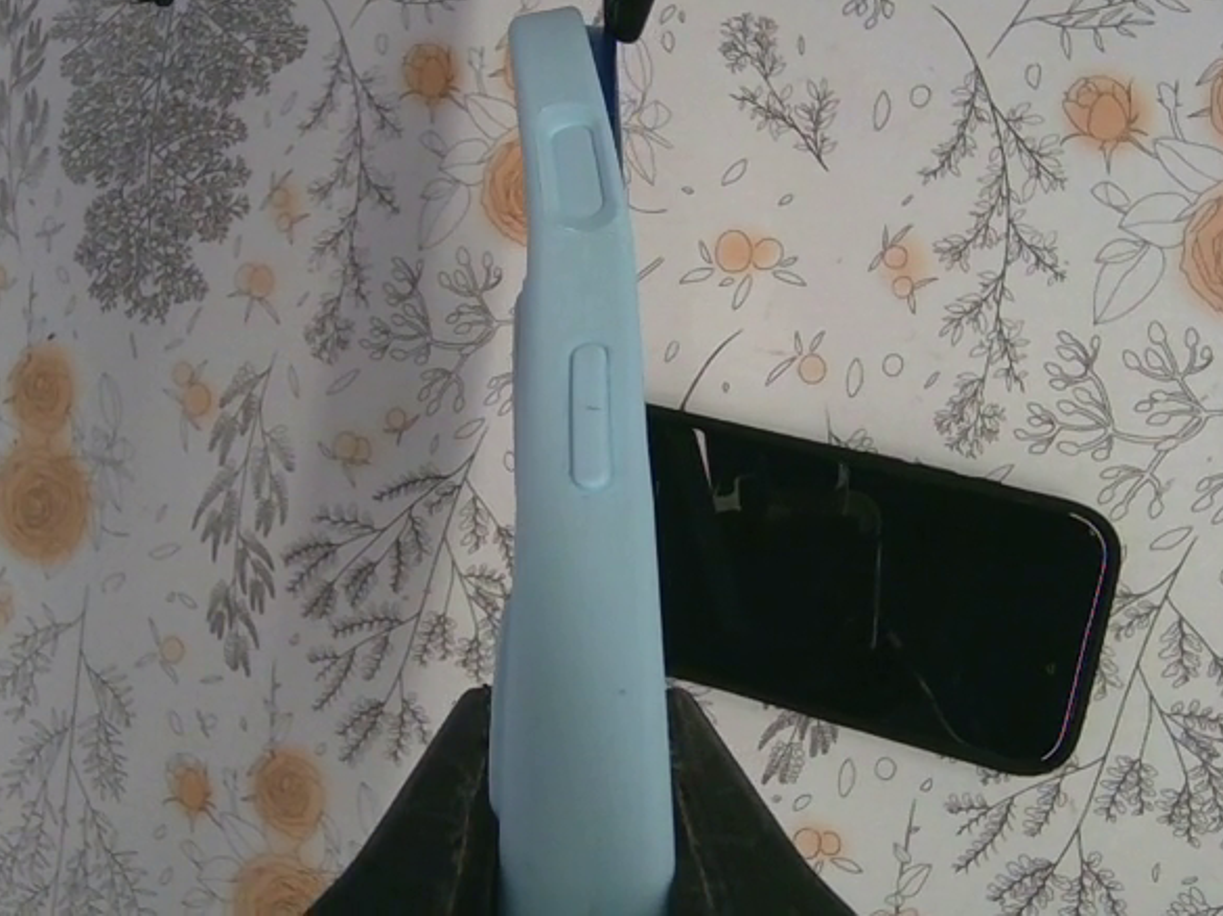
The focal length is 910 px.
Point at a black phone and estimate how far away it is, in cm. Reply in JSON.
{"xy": [885, 586], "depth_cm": 25.3}
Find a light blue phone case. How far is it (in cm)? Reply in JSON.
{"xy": [578, 739], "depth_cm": 6.8}
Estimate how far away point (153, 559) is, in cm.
32.2
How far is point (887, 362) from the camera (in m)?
0.263
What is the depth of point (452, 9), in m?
0.299
